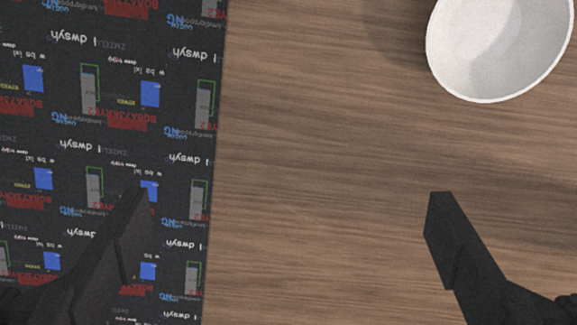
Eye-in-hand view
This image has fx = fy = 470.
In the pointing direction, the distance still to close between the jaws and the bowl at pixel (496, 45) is 269 millimeters.
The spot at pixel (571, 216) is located 445 millimeters from the end effector's fingertips.
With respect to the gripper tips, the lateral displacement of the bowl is 181 millimeters right.
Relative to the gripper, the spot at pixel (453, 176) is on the right.
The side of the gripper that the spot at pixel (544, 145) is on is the right.
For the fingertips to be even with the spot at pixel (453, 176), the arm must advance 270 millimeters.
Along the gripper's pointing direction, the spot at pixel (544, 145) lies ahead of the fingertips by 272 millimeters.
